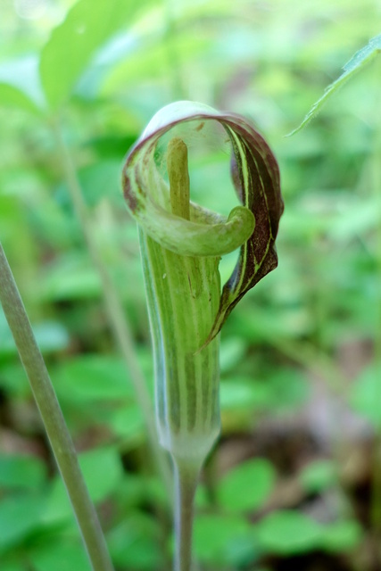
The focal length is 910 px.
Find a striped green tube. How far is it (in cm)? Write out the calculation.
Location: (183, 347)
Edge pixels: (176, 254), (192, 456)
Size in the image = sqrt((192 - 176)^2 + (456 - 254)^2) = 203 px
Actual size ≈ 4.9 cm
Distance from the camera = focal length * actual size / size in the image = 910 * 4.9 / 203 = 22.0 cm
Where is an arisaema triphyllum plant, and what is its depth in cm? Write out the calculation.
Location: (197, 276)
Edge pixels: (179, 568), (204, 108)
Size in the image = sqrt((204 - 179)^2 + (568 - 108)^2) = 461 px
Actual size ≈ 10.8 cm
Distance from the camera = focal length * actual size / size in the image = 910 * 10.8 / 461 = 21.3 cm
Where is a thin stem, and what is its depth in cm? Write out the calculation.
Location: (114, 308)
Edge pixels: (55, 123), (170, 490)
Size in the image = sqrt((170 - 55)^2 + (490 - 123)^2) = 385 px
Actual size ≈ 13.4 cm
Distance from the camera = focal length * actual size / size in the image = 910 * 13.4 / 385 = 31.7 cm
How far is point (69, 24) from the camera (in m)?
0.28
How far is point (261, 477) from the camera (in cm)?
36.5
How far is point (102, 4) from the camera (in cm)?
28.7
